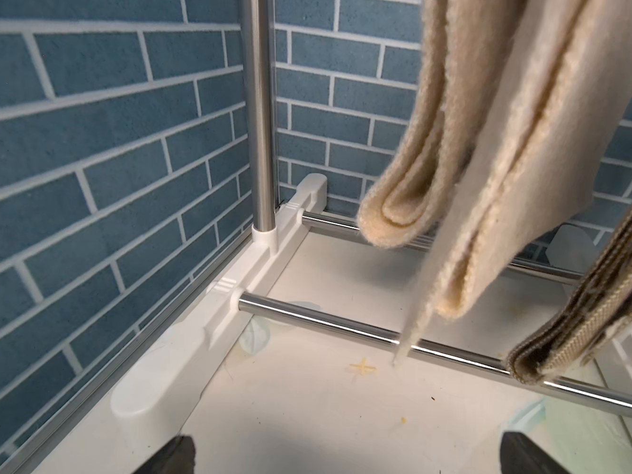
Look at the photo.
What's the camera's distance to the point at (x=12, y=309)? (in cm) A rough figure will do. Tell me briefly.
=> 25 cm, roughly.
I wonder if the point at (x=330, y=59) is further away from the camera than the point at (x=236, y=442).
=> Yes.
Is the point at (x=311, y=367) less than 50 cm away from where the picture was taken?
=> Yes.
